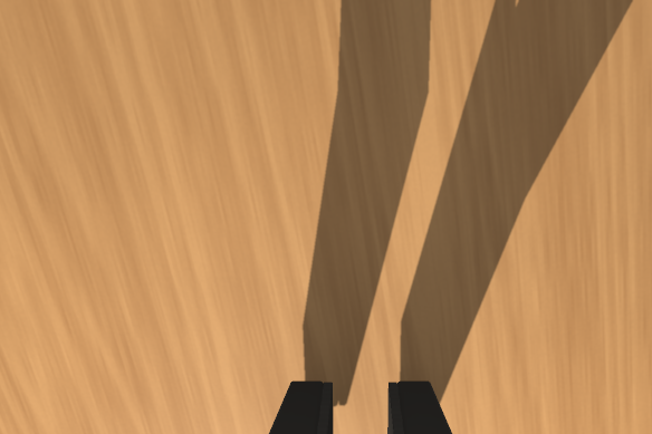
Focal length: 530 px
Input: The point at column 68, row 71: lateral and vertical shift needed to align the TCP (m)?
Output: 0.05 meters to the left, 0.07 meters up.
Input: The point at column 315, row 122: lateral and vertical shift needed to align the TCP (m)?
Output: 0.01 meters to the left, 0.06 meters up.
Input: The point at column 298, row 205: lateral and vertical shift needed to align the TCP (m)?
Output: 0.01 meters to the left, 0.04 meters up.
